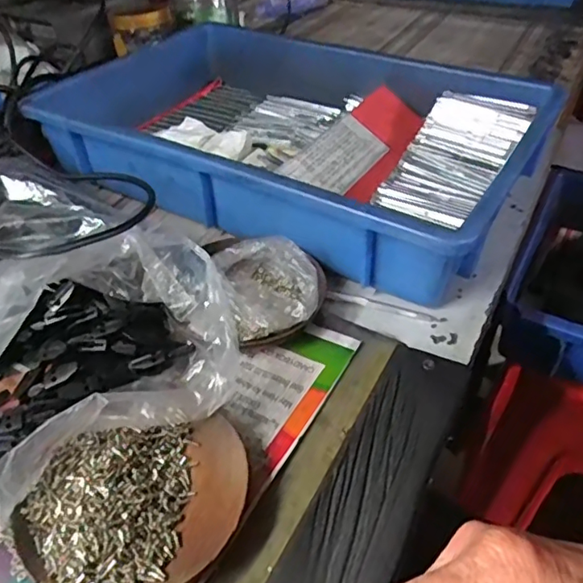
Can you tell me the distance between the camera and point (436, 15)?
38.06 inches

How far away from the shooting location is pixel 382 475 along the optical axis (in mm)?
301

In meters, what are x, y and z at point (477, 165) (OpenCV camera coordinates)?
(0.168, -0.114, 0.506)

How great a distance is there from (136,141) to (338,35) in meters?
0.561

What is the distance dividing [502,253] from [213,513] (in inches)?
12.64

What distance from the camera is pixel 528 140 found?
1.721ft

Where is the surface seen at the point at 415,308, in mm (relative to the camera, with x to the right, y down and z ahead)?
(91, 12, 411)

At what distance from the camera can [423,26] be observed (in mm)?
945

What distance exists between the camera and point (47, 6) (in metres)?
0.659

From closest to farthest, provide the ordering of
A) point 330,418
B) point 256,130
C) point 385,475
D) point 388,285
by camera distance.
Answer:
point 385,475
point 330,418
point 388,285
point 256,130

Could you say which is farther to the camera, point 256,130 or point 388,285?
point 256,130

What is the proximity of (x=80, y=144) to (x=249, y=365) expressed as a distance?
282 millimetres

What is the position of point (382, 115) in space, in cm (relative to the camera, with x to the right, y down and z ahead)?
(9.7, -18.7, 59.6)

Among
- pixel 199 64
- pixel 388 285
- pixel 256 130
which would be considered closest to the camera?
pixel 388 285

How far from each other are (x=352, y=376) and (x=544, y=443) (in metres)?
0.326

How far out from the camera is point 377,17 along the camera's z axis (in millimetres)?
941

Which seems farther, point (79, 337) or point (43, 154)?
point (43, 154)

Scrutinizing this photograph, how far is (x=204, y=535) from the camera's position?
0.895 ft

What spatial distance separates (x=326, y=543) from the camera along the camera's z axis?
271 millimetres

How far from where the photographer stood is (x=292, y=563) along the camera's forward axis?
0.263m

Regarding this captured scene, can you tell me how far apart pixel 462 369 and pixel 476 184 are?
20.1 cm

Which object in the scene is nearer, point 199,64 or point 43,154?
point 43,154

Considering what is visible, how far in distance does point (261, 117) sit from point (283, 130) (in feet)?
0.142
